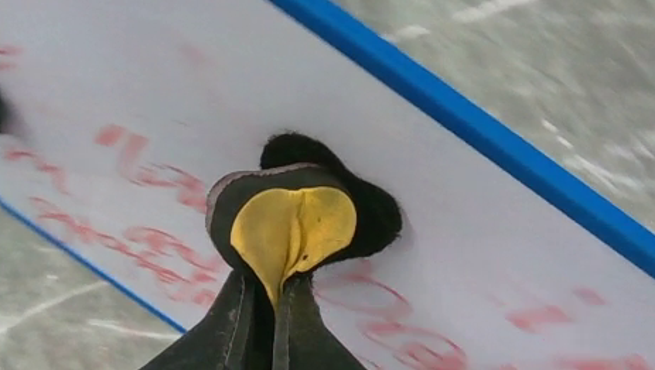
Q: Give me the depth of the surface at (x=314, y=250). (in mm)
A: approx. 134 millimetres
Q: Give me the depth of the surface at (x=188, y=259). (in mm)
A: approx. 218 millimetres
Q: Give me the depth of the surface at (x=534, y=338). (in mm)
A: approx. 163 millimetres
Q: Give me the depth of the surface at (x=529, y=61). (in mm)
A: approx. 328 millimetres
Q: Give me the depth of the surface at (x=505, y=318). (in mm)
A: approx. 163 millimetres
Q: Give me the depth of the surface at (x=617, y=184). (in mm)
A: approx. 318 millimetres
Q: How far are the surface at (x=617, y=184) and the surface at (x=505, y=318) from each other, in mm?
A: approx. 188 millimetres
